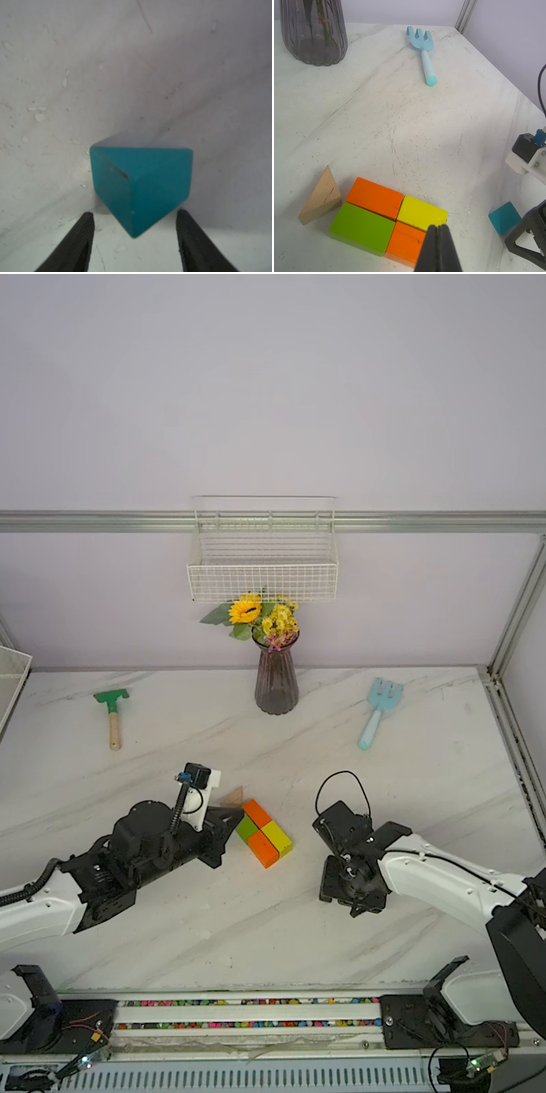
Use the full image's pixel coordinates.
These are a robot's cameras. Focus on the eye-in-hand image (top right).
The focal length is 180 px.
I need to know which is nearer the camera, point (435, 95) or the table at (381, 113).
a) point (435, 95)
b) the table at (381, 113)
b
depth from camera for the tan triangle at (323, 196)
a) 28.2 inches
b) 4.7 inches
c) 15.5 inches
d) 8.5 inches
d
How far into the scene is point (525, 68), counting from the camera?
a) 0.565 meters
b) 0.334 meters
a
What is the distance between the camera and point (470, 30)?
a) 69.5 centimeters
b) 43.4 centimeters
a
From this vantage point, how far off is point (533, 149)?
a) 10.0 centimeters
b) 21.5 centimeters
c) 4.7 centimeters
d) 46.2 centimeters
b
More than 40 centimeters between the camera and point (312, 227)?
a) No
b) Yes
a
